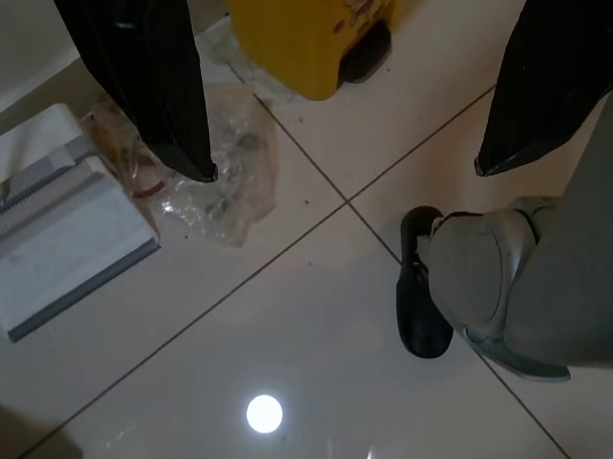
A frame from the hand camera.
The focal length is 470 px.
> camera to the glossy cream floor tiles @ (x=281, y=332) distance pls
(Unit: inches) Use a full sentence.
From where the picture was taken, the glossy cream floor tiles @ (x=281, y=332) is about 23.9 inches away.
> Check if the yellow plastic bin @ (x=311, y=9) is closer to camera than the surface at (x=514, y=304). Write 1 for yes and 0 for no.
0
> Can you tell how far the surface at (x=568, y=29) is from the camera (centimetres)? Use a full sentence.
Looking through the camera, the surface at (x=568, y=29) is about 7.5 centimetres away.
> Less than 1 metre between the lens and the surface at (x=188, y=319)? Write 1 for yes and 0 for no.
1
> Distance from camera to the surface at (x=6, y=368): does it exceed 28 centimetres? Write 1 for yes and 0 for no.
1
